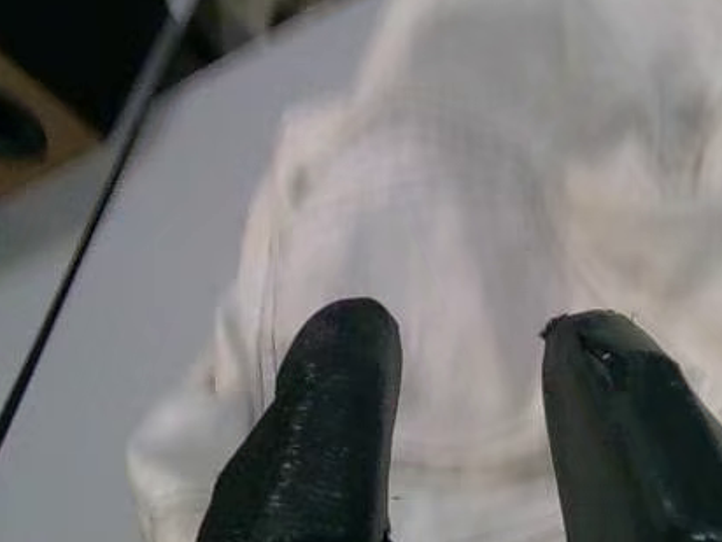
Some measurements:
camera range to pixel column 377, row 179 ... 28.7 centimeters
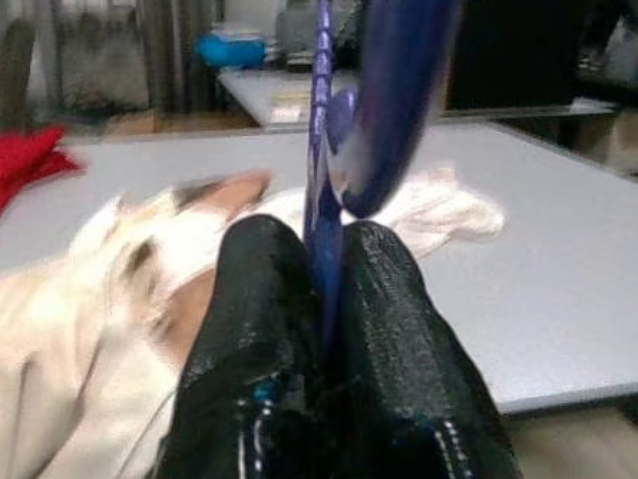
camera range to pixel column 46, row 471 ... 25.4 centimeters
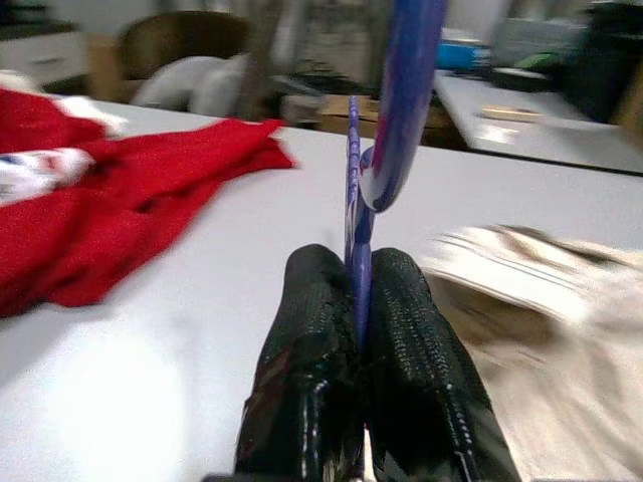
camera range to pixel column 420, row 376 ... 5.8 centimeters
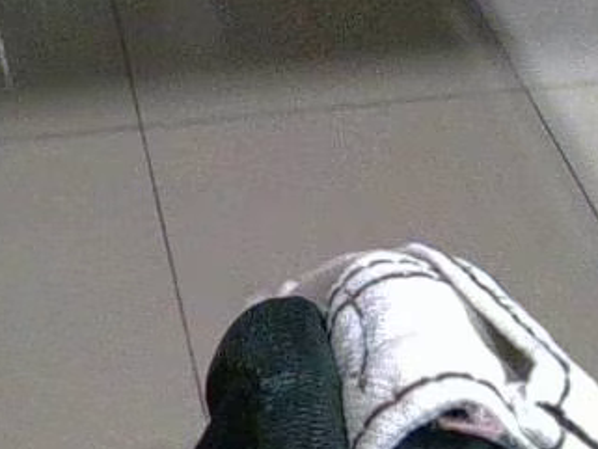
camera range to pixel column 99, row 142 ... 91.3 centimeters
